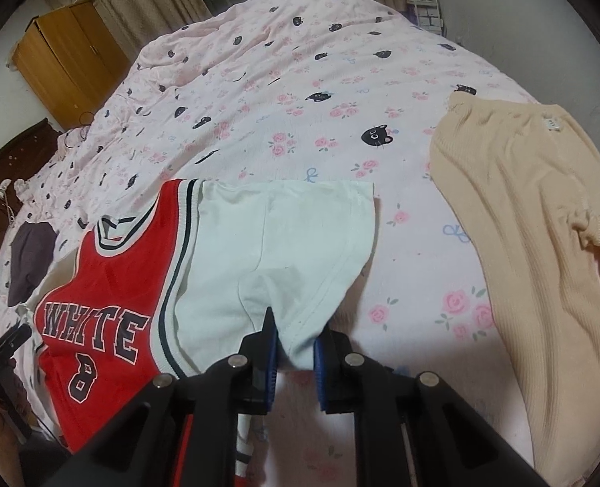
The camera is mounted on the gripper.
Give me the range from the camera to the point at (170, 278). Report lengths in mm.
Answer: Looks like 160 mm.
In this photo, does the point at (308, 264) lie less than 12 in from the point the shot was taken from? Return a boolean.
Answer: true
